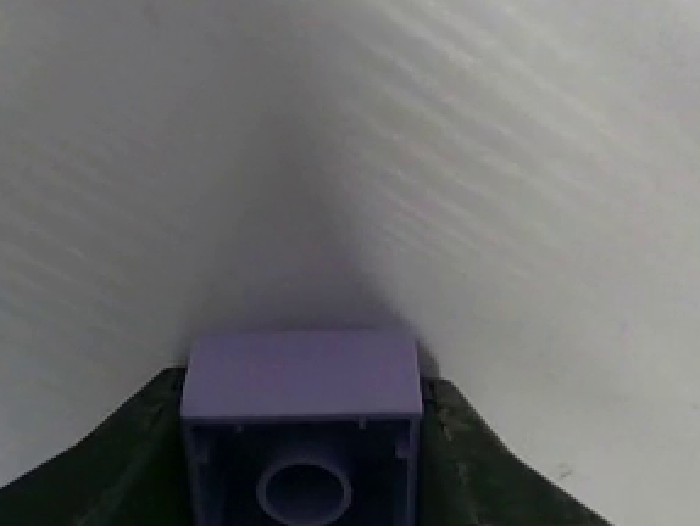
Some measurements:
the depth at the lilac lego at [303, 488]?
The distance between the lens and the lilac lego at [303, 488] is 134 mm.

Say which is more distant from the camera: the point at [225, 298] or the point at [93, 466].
Between the point at [225, 298] and the point at [93, 466], the more distant from the lens is the point at [225, 298].

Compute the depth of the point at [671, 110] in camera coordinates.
From the viewpoint of this photo, the point at [671, 110] is 129 mm away.

